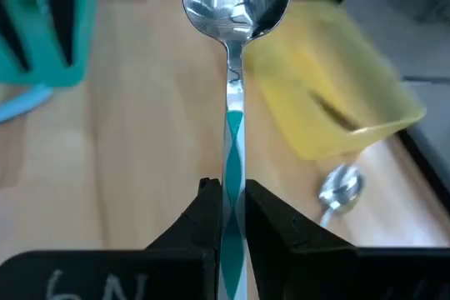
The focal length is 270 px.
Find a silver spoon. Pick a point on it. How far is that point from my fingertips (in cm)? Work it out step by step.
Where the fingertips would meet: at (238, 194), depth ≈ 10.9 cm
Silver spoon: at (338, 187), depth ≈ 26.0 cm
Forward = object depth - fingertip depth = 26.0 - 10.9 = 15.1 cm
Right of the fingertips ≈ 11.1 cm
Down from the fingertips ≈ 1.9 cm
Total distance = sqrt(forward^2 + right^2 + down^2) = sqrt(15.1^2 + 11.1^2 + 1.9^2) = 18.8 cm
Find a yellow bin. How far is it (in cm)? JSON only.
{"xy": [330, 92], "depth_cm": 35.6}
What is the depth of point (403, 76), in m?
1.977
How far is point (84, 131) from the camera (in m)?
0.243
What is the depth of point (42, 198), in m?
0.206
